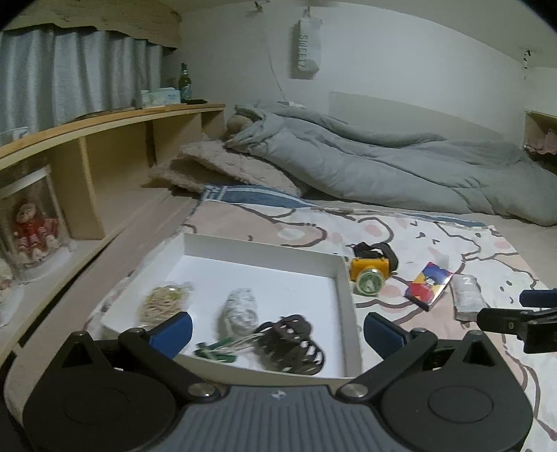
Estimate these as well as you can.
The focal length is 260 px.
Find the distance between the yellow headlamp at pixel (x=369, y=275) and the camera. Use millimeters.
Roughly 458 mm.
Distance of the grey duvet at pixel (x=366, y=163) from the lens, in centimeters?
Roughly 90.4 cm.
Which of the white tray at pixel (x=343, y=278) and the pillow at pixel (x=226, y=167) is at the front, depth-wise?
The white tray.
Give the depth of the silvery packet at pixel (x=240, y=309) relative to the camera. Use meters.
Roughly 0.341 m.
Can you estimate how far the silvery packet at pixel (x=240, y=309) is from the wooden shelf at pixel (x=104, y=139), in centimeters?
Roughly 81.7 cm.
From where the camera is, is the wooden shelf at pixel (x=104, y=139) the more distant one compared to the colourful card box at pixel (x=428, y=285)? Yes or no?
Yes.
